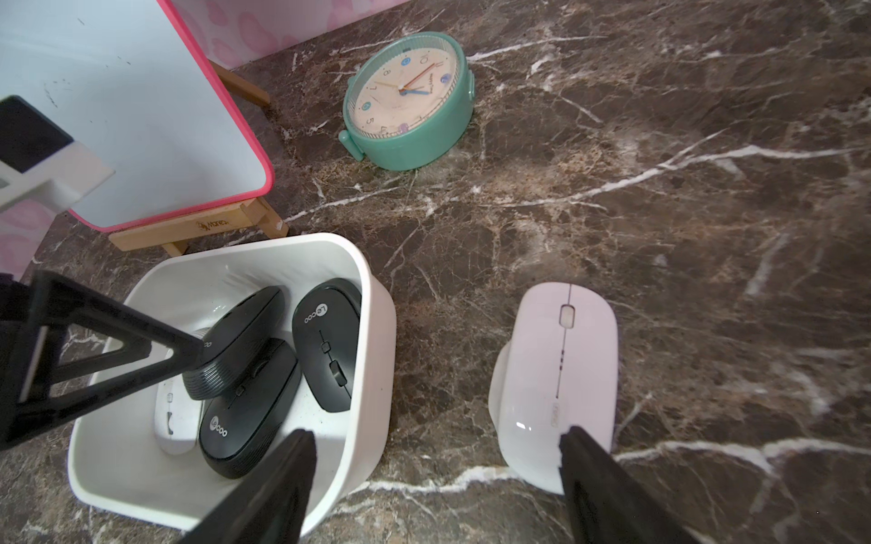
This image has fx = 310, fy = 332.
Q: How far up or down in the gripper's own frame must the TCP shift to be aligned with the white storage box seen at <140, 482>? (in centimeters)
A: Down: 14.7 centimeters
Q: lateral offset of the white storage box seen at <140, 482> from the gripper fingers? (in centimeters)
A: Left: 22.1 centimeters
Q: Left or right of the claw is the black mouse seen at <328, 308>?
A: Left
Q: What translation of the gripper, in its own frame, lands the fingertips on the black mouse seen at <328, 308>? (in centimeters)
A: Left: 8.0 centimeters / down: 3.7 centimeters / forward: 13.1 centimeters
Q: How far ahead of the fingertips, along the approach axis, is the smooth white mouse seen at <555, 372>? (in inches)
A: Roughly 2.5 inches
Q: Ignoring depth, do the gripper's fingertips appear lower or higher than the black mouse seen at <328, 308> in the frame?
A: Lower
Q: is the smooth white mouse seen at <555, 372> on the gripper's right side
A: Yes
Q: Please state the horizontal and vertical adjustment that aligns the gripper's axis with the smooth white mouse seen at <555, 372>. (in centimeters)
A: Right: 6.6 centimeters / down: 3.2 centimeters
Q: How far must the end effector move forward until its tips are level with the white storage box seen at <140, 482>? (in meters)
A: Roughly 0.075 meters
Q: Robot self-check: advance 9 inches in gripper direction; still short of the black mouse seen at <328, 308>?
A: No
